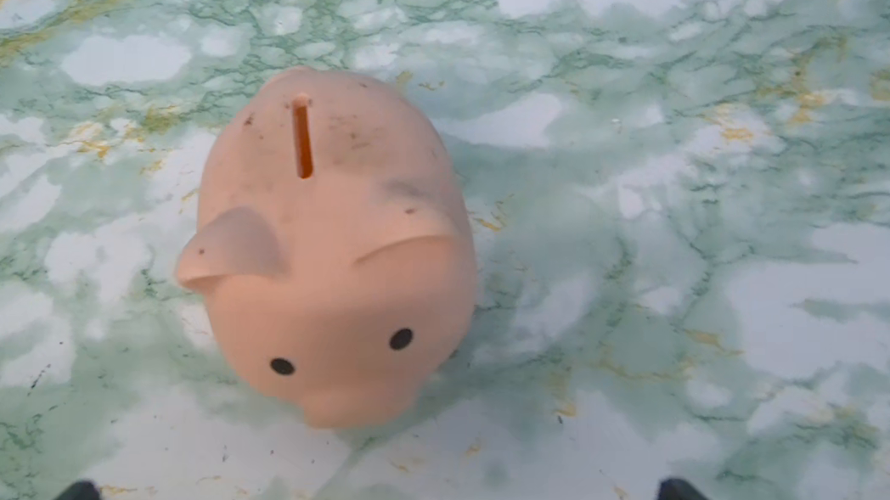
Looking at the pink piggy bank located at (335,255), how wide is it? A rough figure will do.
10 cm
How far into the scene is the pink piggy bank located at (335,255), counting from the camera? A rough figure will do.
16 cm
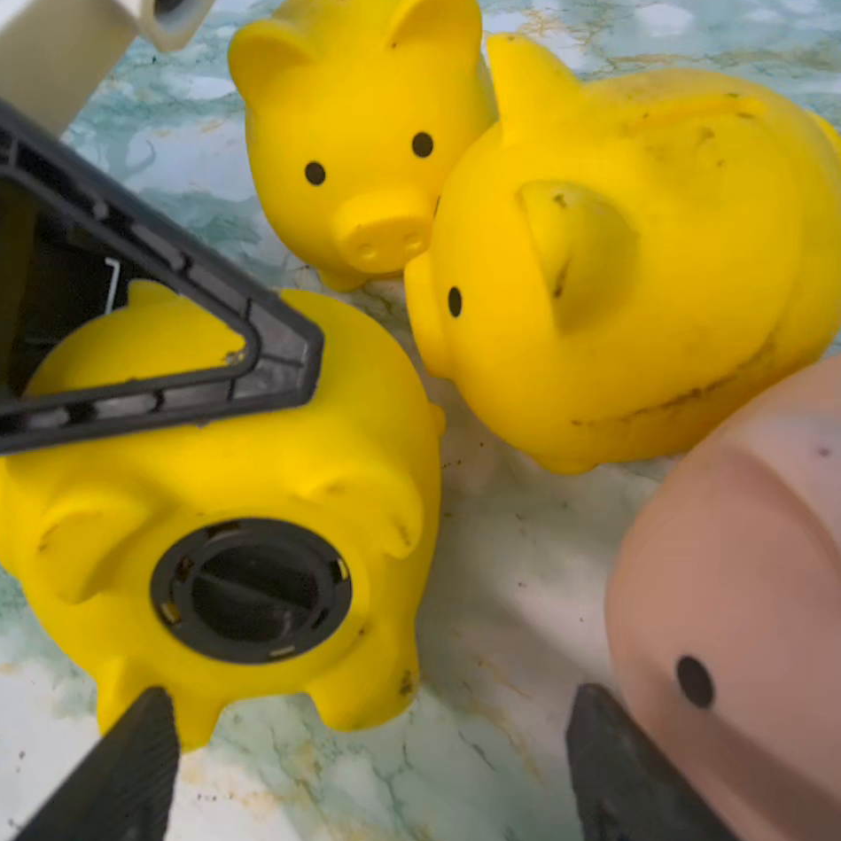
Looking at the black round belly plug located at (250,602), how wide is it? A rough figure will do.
4 cm
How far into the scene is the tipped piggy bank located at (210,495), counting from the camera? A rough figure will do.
12 cm
